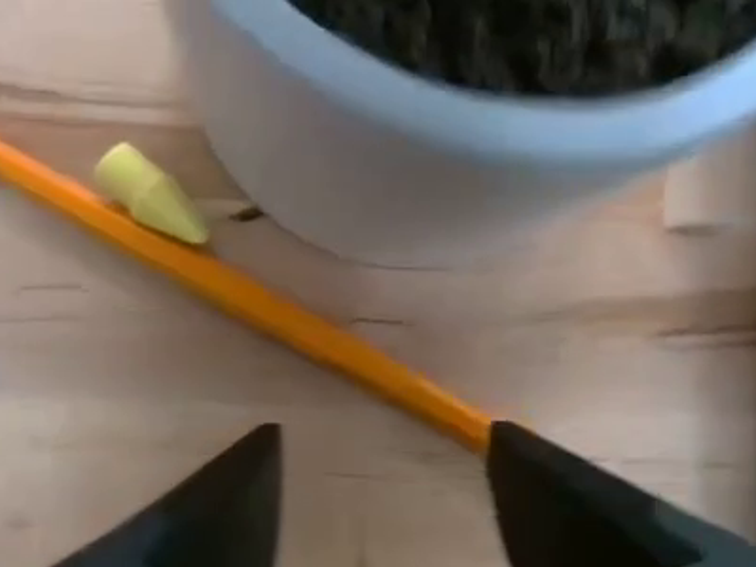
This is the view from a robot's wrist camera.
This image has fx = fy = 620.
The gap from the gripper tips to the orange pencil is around 2.5 in.
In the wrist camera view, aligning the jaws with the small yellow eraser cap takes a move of 1.9 in to the left and 1.6 in up.
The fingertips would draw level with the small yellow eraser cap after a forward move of 1.2 in.
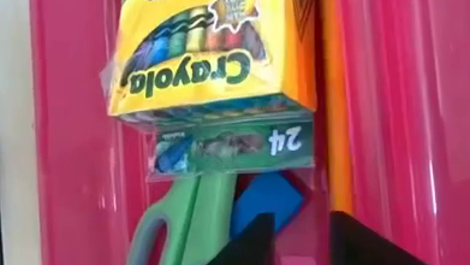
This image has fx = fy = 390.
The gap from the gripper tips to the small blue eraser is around 1.3 in.
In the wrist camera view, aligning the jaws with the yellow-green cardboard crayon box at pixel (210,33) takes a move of 1.1 in to the left and 2.0 in up.
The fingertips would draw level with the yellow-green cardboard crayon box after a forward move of 1.1 in.
